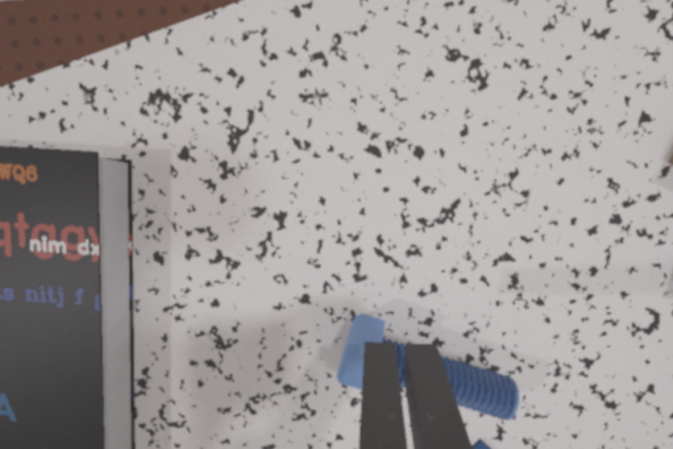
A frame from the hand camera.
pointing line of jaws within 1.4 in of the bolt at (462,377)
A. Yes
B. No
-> B
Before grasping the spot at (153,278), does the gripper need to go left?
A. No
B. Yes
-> B
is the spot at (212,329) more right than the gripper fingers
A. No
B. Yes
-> A
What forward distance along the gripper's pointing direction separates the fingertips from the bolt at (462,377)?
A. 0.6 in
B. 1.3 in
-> B
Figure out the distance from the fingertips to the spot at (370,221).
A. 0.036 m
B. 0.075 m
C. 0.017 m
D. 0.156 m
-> B
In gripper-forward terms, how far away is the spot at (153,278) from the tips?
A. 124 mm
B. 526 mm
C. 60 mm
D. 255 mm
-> C
